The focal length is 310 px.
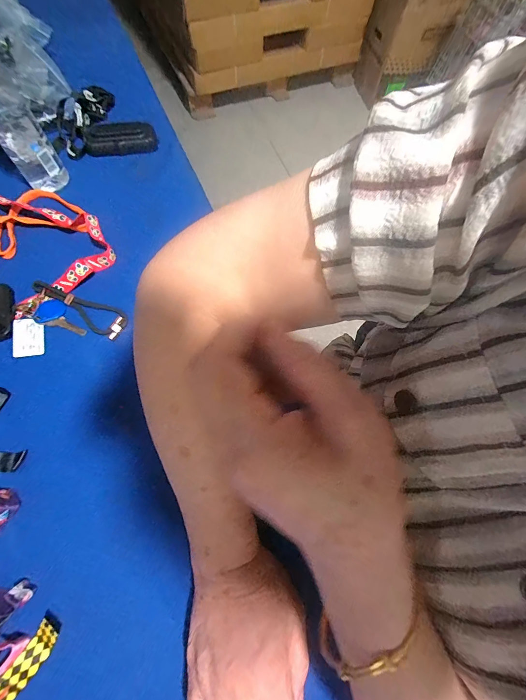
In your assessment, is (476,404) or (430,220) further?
(476,404)

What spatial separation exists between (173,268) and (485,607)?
0.816 ft

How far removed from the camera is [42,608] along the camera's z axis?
276 millimetres

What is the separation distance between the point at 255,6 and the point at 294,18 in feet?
0.81

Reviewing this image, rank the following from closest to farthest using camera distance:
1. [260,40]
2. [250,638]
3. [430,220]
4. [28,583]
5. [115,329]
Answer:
[430,220] < [250,638] < [28,583] < [115,329] < [260,40]

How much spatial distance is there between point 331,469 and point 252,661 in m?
0.21

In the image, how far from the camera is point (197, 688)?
0.23 m

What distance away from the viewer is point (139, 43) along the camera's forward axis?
1819 mm

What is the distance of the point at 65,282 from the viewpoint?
1.296ft

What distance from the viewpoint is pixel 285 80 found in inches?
69.62

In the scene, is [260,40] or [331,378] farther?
[260,40]

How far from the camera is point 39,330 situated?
1.228ft

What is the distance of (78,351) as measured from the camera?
37.0 cm

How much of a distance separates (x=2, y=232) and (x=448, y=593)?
0.61 m

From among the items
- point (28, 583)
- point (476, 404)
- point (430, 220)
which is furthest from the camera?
point (28, 583)

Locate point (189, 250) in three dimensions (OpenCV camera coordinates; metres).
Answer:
(-0.046, -0.062, 0.192)

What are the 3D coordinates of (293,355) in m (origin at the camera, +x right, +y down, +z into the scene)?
(0.014, 0.002, 0.145)

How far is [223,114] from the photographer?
1.66 m

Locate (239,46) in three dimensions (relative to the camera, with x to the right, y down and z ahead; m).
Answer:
(-0.117, -1.511, 1.531)

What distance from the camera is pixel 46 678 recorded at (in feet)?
0.85

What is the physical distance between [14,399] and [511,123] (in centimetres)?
45.4

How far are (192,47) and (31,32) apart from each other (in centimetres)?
127.5

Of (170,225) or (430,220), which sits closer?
(430,220)
